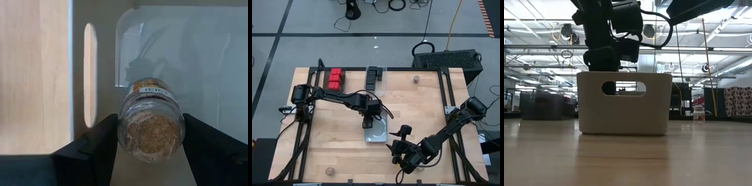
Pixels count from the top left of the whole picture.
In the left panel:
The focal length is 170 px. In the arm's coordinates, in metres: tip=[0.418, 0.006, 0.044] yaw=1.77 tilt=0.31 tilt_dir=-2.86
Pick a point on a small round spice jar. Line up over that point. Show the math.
Small round spice jar: pixel (150, 126)
Where the gripper would land: (148, 123)
Offset right in the picture ≈ 0.000 m
Offset up in the picture ≈ 0.003 m
Picture right, in the arm's axes = (cos(yaw), sin(yaw)) = (cos(1.77), sin(1.77)) = (-0.198, 0.980)
Picture up, in the arm's axes = (-sin(yaw), cos(yaw)) = (-0.980, -0.198)
Move = offset right · picture right + offset up · picture up = 0.000 · (-0.198, 0.980) + 0.003 · (-0.980, -0.198) = (-0.003, -0.001) m
Goal = tip + move = (0.418, 0.006) + (-0.003, -0.001) = (0.415, 0.005) m
Distance to move = √((-0.003)² + (-0.001)²) = 0.003 m
Lined up before moving (within 0.02 m)? 0.003 < 0.02, so yes
